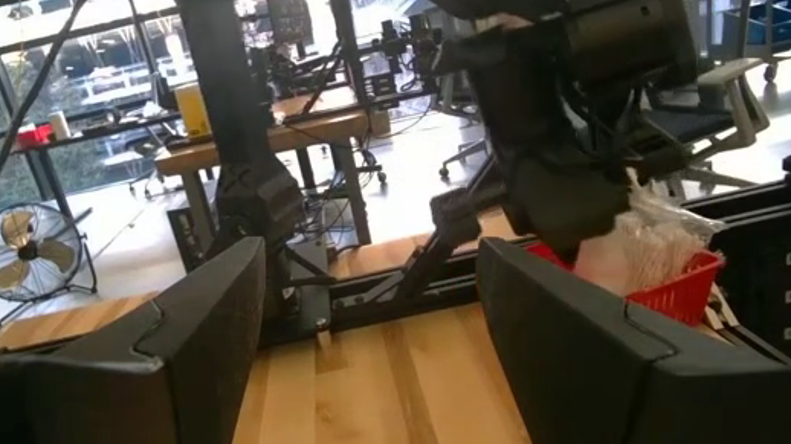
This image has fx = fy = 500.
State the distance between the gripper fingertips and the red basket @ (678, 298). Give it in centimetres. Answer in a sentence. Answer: The separation between the fingertips and the red basket @ (678, 298) measures 37.7 centimetres.
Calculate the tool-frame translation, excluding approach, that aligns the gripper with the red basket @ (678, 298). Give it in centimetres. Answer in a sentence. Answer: It's 25.4 centimetres right and 16.3 centimetres down in the gripper's frame.
